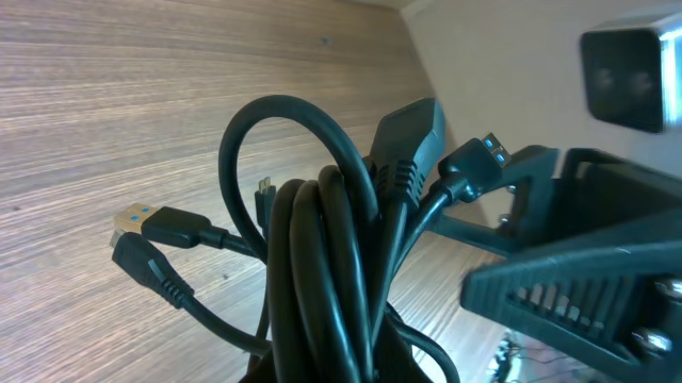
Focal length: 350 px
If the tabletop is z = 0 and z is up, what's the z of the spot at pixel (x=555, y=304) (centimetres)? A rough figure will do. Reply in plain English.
Measured up from the tabletop, the spot at pixel (x=555, y=304) is at 33 centimeters.
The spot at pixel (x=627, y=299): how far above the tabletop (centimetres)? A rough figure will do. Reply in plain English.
Measured up from the tabletop, the spot at pixel (x=627, y=299) is at 35 centimeters.
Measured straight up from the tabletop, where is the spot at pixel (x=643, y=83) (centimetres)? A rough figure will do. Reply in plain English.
Relative to the tabletop, the height of the spot at pixel (x=643, y=83) is 37 centimeters.
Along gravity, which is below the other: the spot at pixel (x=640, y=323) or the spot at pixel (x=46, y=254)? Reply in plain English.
The one that's lower is the spot at pixel (x=46, y=254).
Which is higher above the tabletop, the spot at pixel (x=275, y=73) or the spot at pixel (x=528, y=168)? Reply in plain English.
Of the spot at pixel (x=275, y=73) and the spot at pixel (x=528, y=168), the spot at pixel (x=528, y=168) is higher.
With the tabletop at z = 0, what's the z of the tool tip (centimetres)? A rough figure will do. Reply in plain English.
The fingertips are 30 centimeters off the tabletop.
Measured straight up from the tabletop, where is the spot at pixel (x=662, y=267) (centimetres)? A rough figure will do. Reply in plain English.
The spot at pixel (x=662, y=267) is 36 centimeters above the tabletop.
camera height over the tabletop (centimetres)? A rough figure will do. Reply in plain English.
The camera is 37 centimeters above the tabletop.
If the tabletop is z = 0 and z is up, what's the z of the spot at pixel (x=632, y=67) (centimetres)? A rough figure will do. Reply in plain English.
Measured up from the tabletop, the spot at pixel (x=632, y=67) is at 37 centimeters.
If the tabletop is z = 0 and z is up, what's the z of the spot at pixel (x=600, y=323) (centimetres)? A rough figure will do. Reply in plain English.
The spot at pixel (x=600, y=323) is 34 centimeters above the tabletop.
